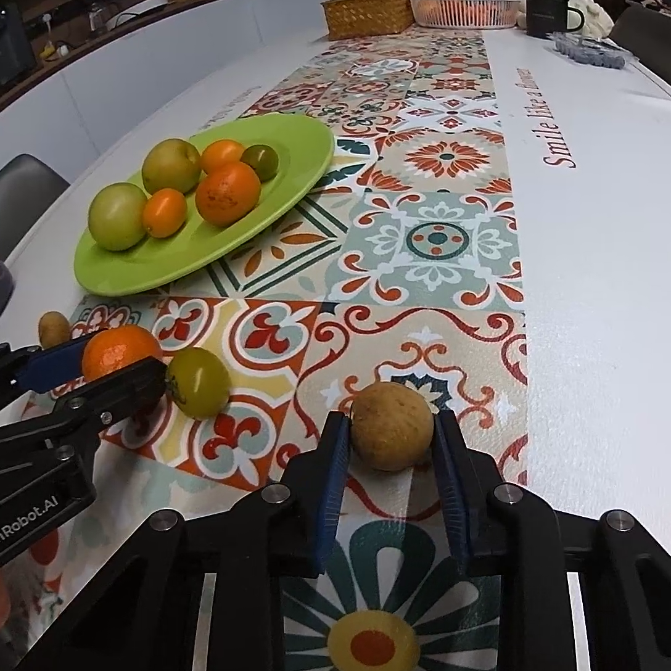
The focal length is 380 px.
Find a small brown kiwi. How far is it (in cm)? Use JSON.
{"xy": [390, 417], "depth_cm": 10.7}
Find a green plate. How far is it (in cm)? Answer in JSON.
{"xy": [304, 144], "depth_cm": 25.3}
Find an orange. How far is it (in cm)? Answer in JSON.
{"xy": [229, 194], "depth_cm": 19.6}
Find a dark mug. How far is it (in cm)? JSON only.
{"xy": [547, 16], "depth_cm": 50.2}
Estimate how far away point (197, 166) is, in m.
0.249
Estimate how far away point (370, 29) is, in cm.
61.5
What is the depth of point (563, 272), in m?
0.172
